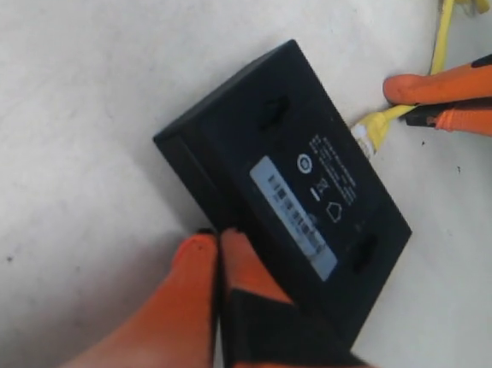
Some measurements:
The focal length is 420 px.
| the black network box at (287,176) left-right relation to gripper | Right |
| measured depth of the black network box at (287,176) | 11.4 centimeters |
| Up or down in image to aim the gripper at the black network box at (287,176) | Up |
